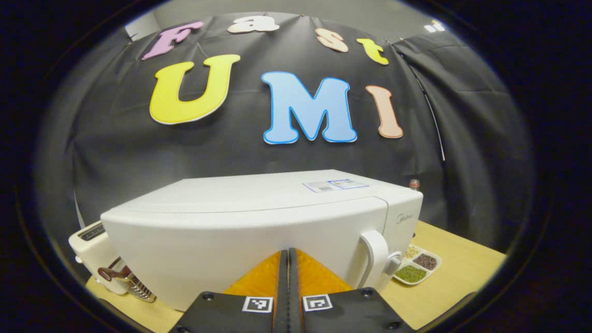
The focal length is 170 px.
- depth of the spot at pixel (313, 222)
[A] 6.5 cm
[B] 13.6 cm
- B
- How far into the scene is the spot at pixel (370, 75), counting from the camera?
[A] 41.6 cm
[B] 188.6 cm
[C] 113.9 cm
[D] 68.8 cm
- D
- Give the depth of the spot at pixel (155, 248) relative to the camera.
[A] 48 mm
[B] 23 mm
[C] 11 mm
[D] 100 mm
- D
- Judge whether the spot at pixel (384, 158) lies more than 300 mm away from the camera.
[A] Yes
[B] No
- A
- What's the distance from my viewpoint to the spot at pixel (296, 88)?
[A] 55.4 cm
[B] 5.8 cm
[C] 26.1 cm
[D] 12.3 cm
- A
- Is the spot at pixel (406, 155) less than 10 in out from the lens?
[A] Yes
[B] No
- B
